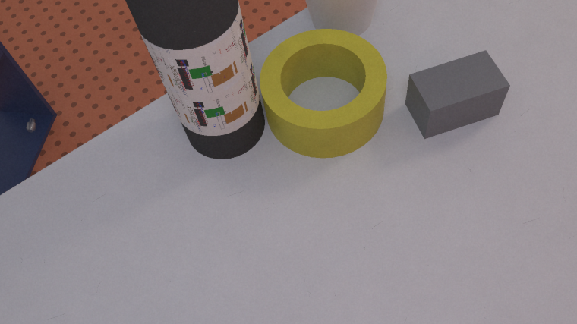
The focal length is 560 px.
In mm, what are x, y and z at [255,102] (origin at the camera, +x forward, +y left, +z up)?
(485, 29, 52)

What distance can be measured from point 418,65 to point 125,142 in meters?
0.297

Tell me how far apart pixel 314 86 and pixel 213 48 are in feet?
0.569

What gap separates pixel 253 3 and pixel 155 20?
51.93 inches

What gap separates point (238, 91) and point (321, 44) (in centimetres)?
11.1

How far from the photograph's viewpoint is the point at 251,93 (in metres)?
0.471

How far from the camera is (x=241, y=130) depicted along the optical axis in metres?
0.488

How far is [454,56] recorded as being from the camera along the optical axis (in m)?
0.553

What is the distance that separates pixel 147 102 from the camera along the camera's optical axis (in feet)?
4.860

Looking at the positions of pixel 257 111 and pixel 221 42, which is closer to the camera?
pixel 221 42

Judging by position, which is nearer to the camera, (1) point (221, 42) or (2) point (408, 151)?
(1) point (221, 42)

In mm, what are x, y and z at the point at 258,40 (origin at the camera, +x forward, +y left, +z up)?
(588, 32, 128)

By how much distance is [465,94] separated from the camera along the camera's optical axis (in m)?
0.476

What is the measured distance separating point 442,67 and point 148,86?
1.146 m

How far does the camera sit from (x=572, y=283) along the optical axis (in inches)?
16.95

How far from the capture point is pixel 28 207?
1.674 feet

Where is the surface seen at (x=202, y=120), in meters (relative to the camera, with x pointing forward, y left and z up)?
(0.463, 0.072, 0.035)

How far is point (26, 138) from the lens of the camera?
4.731ft

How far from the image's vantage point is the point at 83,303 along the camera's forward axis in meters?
0.459

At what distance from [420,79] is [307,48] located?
10.7cm
